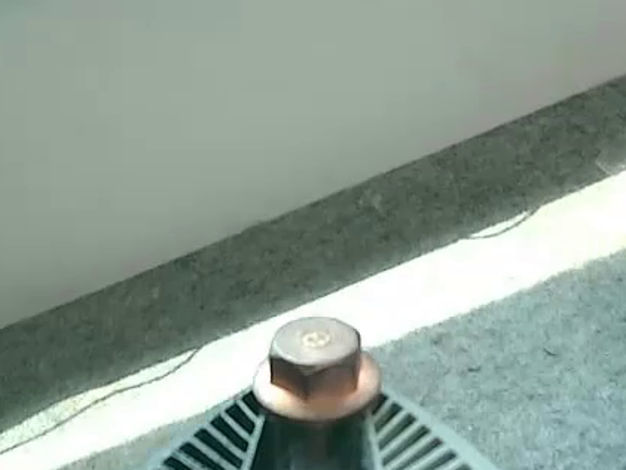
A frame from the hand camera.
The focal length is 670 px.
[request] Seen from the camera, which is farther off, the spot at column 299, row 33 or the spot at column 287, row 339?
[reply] spot at column 299, row 33
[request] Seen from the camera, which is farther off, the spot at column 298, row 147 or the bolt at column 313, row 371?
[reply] spot at column 298, row 147
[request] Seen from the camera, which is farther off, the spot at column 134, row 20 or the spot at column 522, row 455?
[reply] spot at column 134, row 20
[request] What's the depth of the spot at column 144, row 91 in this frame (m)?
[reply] 0.449
